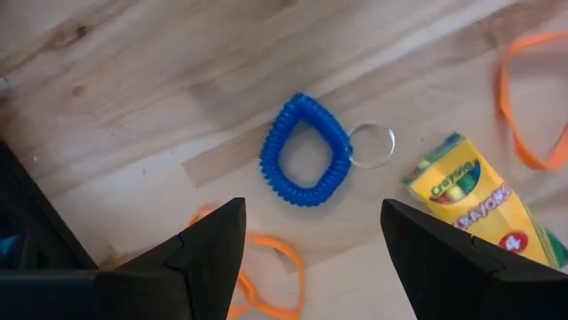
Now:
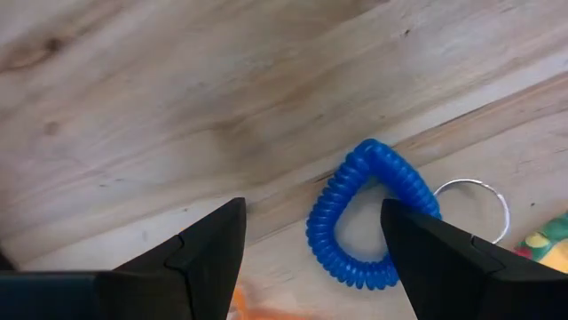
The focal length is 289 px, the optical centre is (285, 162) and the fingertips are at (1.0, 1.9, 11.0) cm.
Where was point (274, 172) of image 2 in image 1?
[236, 119]
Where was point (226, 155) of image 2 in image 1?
[201, 108]
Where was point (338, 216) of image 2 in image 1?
[278, 155]
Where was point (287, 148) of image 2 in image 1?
[244, 100]
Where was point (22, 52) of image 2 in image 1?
[60, 36]
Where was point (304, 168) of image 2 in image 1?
[258, 115]
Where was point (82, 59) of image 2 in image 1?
[102, 40]
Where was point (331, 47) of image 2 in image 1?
[270, 29]
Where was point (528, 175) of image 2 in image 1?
[415, 117]
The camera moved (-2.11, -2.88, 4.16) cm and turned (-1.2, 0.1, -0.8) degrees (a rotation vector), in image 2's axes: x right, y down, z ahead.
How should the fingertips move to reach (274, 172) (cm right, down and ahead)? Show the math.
Same point in image 1: (236, 119)
Lens distortion: small
With the camera's turn undone = (236, 119) rotated by (1.2, -0.1, 0.8) degrees = (236, 112)
Disparity in y = 112 - 172 = -60 px
Pixels from centre = 112 - 162 = -50 px
Depth = (focal length * move down - pixels from centre * move ahead) / disparity = (289 * (-2.88) - (-50) * 4.16) / (-60) = (-832.32 - (-208)) / (-60) = -624.32 / (-60) = 10.4 cm
Right of the camera = (x - centre x) * depth / focal length = (274 - 285) * 10.4 / 289 = -0.4 cm
Down from the camera = (y - centre y) * depth / focal length = (172 - 162) * 10.4 / 289 = 0.4 cm
From the fingertips = (right, down, depth) - fingertips = (-0.4, 0.4, 10.4) - (1.0, 1.9, 11.0) = (-1.4, -1.5, -0.6) cm
Between the fingers? maybe
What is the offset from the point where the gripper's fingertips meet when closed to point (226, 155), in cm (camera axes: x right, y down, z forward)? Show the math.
Same point in image 1: (201, 108)
Lens distortion: small
With the camera's turn undone = (201, 108) rotated by (1.2, -0.1, 0.8) degrees = (201, 101)
Disparity in y = 101 - 155 = -54 px
Pixels from centre = 101 - 162 = -61 px
Depth = (focal length * move down - pixels from centre * move ahead) / disparity = (289 * (-2.88) - (-61) * 4.16) / (-54) = (-832.32 - (-253.76)) / (-54) = -578.56 / (-54) = 10.7 cm
Right of the camera = (x - centre x) * depth / focal length = (226 - 285) * 10.7 / 289 = -2.2 cm
Down from the camera = (y - centre y) * depth / focal length = (155 - 162) * 10.7 / 289 = -0.3 cm
From the fingertips = (right, down, depth) - fingertips = (-2.2, -0.3, 10.7) - (1.0, 1.9, 11.0) = (-3.2, -2.2, -0.3) cm
Between the fingers? no
